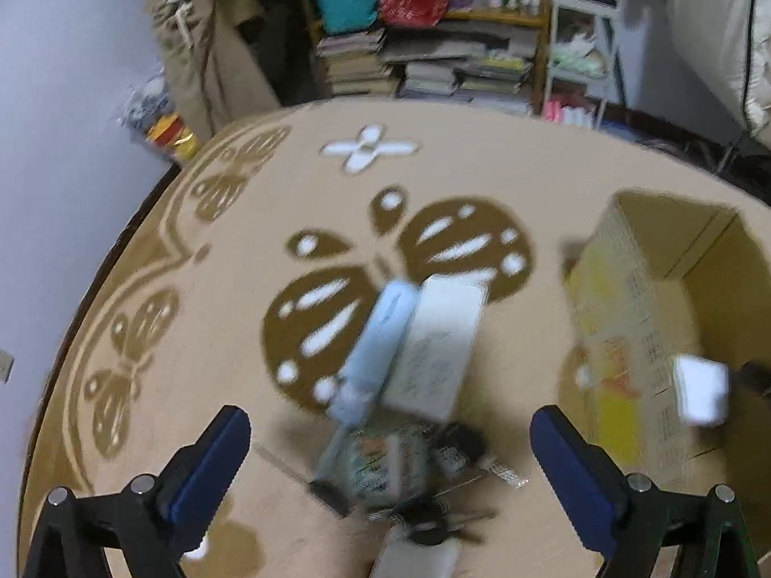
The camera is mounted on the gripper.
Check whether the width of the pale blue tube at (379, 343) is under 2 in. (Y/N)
Y.
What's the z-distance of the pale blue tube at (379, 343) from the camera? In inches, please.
Approximately 9.8 in.
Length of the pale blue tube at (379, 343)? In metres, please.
Approximately 0.117 m.
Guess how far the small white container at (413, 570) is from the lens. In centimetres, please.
Approximately 17.6 cm.
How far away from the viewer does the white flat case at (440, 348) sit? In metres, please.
Approximately 0.249 m.
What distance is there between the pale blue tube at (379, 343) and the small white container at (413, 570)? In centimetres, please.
Approximately 15.9 cm.
